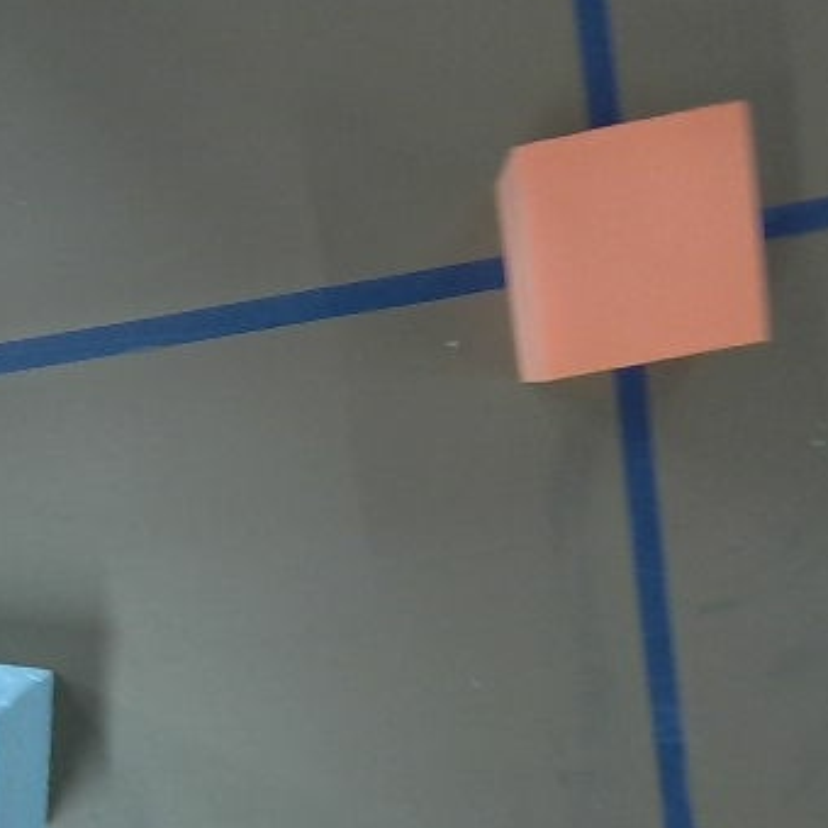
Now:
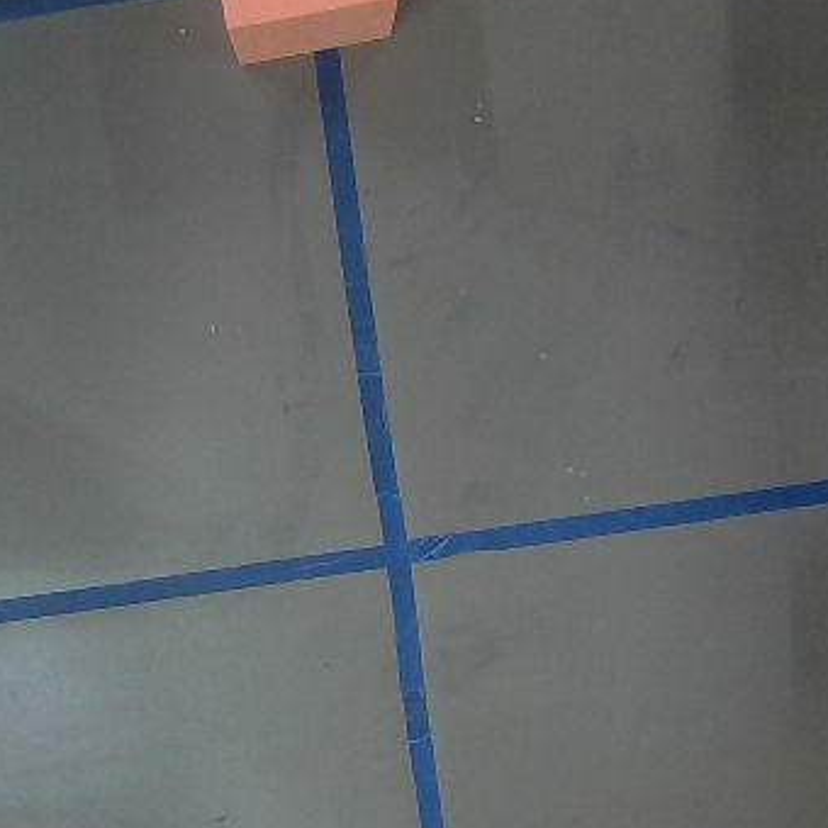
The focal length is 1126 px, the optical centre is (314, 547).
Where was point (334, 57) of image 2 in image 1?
[640, 373]
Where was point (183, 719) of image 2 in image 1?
out of view
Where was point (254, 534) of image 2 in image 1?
out of view
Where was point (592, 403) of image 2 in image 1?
out of view
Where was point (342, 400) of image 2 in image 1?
[633, 769]
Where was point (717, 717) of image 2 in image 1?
out of view
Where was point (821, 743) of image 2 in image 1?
out of view
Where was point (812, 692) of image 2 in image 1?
out of view
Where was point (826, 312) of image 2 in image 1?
out of view
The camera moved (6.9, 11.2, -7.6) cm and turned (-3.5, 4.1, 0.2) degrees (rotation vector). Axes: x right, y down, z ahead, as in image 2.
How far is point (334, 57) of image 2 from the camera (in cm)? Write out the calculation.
Match in image 1: (640, 373)
Lens distortion: small
Without the rotation = (640, 373) rotated by (3.5, -4.1, -0.2) degrees = (557, 305)
Parallax in y = 305 − 57 = 248 px
Pixels from centre = 305 − 547 = -242 px
Depth = (focal length × move down − pixels from centre × move ahead) / parallax = (1126 × 11.2 − (-242) × (-7.6)) / 248 = (12611.2 − 1839.2) / 248 = 10772 / 248 = 43.4 cm
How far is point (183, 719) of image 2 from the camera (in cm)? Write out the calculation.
Match in image 1: out of view, so can't triangulate
Depth ≈ 49.9 cm
